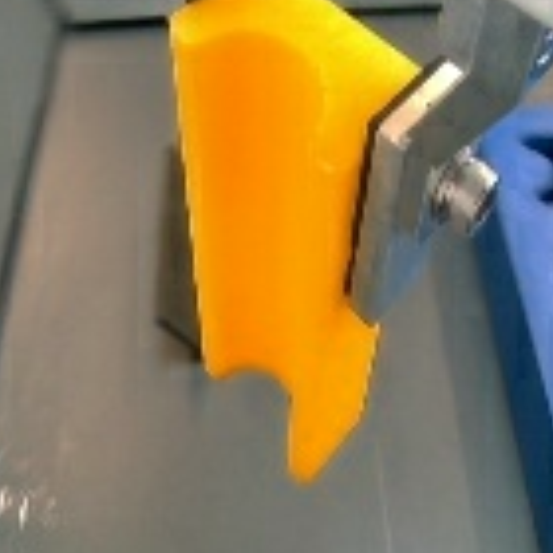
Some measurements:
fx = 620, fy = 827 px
- am i right that the spot at pixel [282, 80] is further from camera than the spot at pixel [45, 314]
- no
- Distance of the spot at pixel [282, 80] relative to the spot at pixel [215, 92]? (in cm)
- The spot at pixel [282, 80] lies at a distance from the spot at pixel [215, 92] of about 1.5 cm.
- Say whether the spot at pixel [369, 219] sits closer to the lens than the spot at pixel [231, 140] does.
- yes
